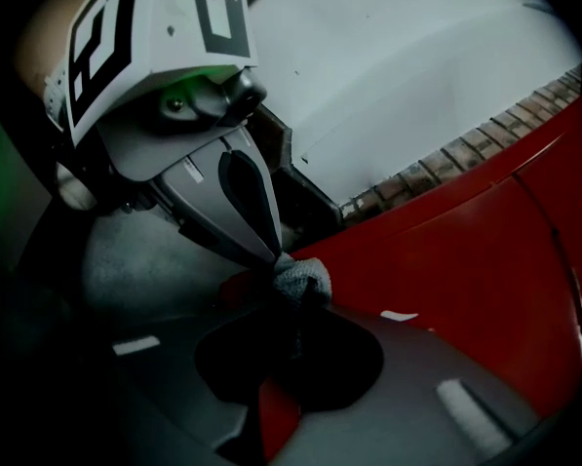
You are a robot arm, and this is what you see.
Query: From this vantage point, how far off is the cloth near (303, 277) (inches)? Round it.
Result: 4
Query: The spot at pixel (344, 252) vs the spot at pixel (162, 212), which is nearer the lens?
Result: spot at pixel (344, 252)
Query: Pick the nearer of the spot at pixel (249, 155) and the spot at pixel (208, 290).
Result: spot at pixel (249, 155)
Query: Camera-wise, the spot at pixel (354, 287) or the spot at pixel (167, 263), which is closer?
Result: spot at pixel (354, 287)
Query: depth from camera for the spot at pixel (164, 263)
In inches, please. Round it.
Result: 7
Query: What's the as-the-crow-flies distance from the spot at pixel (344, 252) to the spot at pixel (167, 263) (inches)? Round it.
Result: 10
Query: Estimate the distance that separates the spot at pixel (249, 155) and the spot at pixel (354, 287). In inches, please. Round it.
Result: 5
